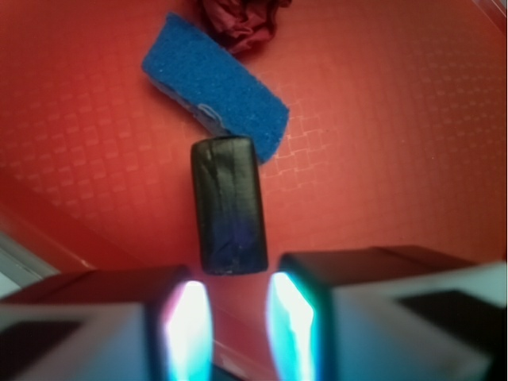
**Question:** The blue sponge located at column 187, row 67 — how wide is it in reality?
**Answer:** 28 mm.

